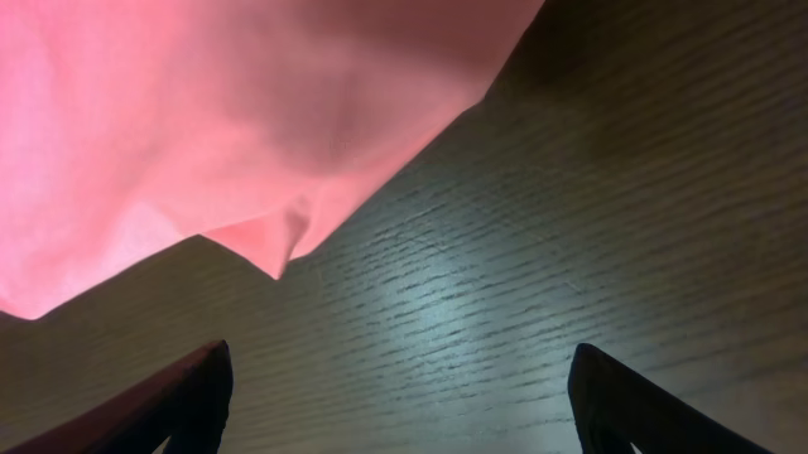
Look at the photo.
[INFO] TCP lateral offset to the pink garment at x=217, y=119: left by 66 mm
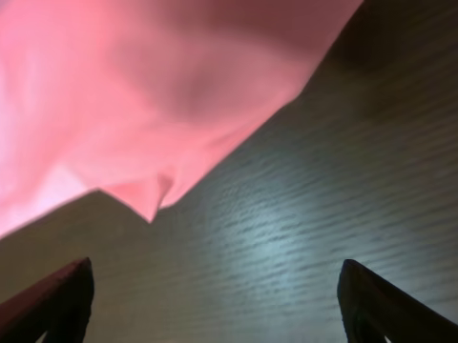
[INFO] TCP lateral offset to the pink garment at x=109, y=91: left by 55 mm
